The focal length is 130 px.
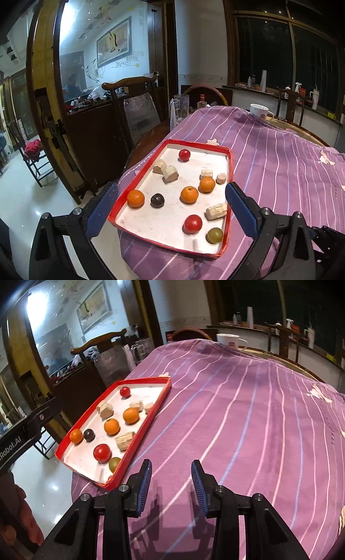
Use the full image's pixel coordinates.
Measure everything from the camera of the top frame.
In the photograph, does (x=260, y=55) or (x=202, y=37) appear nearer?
(x=260, y=55)

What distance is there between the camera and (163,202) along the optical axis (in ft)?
0.795

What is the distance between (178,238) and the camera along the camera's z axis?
0.184 m

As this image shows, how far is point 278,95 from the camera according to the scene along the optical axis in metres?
1.166

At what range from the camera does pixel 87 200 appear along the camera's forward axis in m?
1.086

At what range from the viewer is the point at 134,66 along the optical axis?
1.280m

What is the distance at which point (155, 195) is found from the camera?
245 mm

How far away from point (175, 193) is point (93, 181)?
3.945 ft

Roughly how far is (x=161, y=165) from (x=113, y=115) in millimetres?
938

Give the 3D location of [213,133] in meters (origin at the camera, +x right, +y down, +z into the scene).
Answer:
(0.156, -0.042, 0.478)

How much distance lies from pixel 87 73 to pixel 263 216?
1.419 metres

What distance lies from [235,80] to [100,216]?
1901mm

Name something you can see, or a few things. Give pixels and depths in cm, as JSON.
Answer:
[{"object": "red-rimmed tray", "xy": [138, 178], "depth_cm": 29.0}]

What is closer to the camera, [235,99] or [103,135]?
[103,135]

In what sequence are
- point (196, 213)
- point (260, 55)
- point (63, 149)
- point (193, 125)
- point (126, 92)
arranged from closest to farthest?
point (196, 213)
point (193, 125)
point (126, 92)
point (63, 149)
point (260, 55)

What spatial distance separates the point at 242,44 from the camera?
1.202 m

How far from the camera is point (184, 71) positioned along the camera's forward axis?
180.5 centimetres

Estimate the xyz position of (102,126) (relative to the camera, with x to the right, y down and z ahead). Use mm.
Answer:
(-600, -160, 1032)
